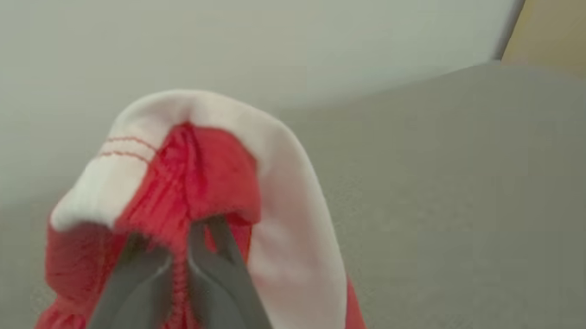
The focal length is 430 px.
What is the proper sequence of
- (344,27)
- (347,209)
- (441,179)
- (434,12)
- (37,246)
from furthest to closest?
1. (434,12)
2. (344,27)
3. (441,179)
4. (347,209)
5. (37,246)

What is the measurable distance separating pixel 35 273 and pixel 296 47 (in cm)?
45.2

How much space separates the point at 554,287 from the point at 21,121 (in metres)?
0.46

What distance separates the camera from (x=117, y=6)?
40.2cm

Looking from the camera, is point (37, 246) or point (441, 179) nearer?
point (37, 246)

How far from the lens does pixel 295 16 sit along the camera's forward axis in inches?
21.81

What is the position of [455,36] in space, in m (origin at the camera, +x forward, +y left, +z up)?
(0.807, -0.276, 0.221)

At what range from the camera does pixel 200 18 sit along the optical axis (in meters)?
0.47

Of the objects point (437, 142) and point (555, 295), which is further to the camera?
point (437, 142)

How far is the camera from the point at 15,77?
36.7cm

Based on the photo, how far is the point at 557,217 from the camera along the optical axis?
1.090ft

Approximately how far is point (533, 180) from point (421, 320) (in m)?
0.20

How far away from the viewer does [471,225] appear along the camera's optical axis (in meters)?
0.31

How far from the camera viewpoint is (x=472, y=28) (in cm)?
82.3

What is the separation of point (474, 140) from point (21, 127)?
447mm

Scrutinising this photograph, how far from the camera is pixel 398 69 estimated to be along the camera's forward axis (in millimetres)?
749

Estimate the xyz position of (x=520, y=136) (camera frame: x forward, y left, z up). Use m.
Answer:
(0.445, -0.210, 0.026)
